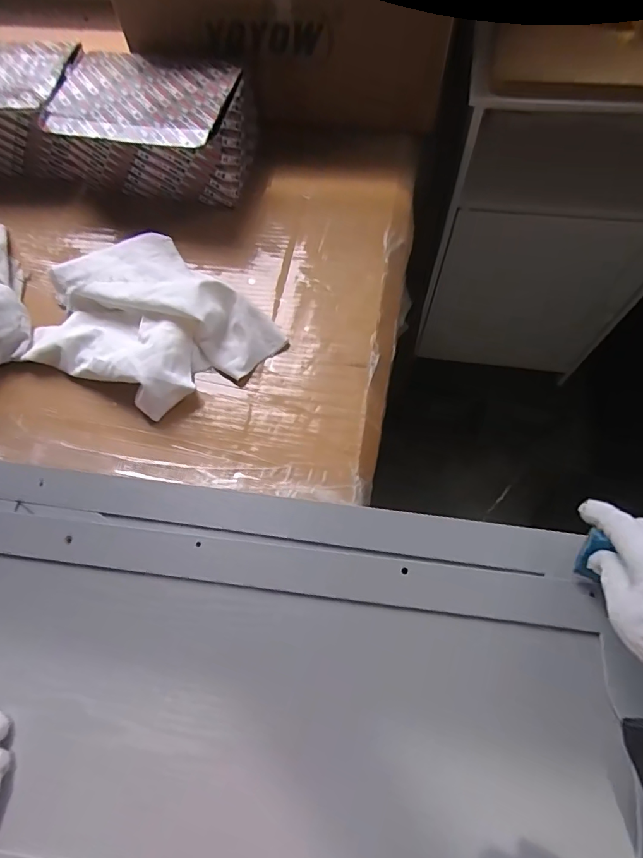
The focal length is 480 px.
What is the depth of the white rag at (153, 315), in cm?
56.2
